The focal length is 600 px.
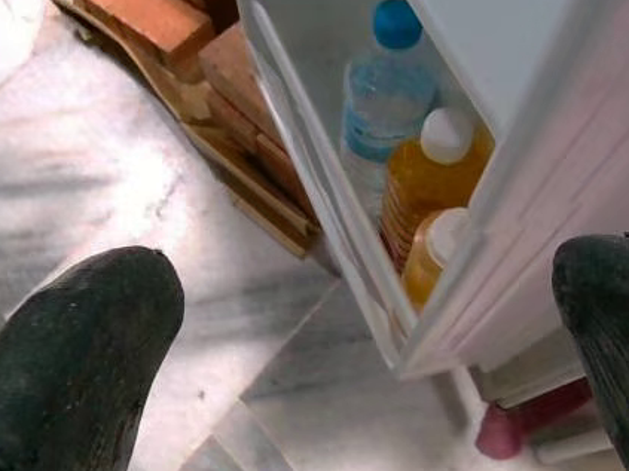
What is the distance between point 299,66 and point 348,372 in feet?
1.350

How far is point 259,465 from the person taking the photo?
72.2 centimetres

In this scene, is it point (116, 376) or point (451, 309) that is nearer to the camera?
point (116, 376)

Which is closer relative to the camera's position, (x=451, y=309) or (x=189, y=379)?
(x=451, y=309)

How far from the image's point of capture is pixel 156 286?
0.091 m

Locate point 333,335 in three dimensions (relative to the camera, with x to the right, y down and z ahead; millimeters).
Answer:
(24, 128, 773)

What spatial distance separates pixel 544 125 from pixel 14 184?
2.920 ft

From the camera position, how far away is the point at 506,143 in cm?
16.9

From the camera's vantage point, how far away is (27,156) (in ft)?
2.956

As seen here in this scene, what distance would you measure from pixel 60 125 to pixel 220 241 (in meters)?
0.325

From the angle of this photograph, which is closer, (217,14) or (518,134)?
(518,134)

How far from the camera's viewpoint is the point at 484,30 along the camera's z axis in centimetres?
19.5

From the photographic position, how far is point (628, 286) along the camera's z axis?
80 mm

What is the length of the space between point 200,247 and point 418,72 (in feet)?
1.747

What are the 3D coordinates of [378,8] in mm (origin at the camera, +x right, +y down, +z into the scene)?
(36, -130, 338)

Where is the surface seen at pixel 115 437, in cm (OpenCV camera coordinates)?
(-2.6, 2.6, 7.9)

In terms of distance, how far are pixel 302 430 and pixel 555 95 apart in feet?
2.149

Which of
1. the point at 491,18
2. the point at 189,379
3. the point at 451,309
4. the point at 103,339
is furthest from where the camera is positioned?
the point at 189,379

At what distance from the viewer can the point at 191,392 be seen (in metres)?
0.757

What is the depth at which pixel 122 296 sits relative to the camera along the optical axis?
3.17 inches

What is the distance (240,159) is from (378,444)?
413mm

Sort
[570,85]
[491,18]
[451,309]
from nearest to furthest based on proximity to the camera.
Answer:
[570,85]
[491,18]
[451,309]

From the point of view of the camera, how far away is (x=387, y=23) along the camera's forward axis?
33.8 cm
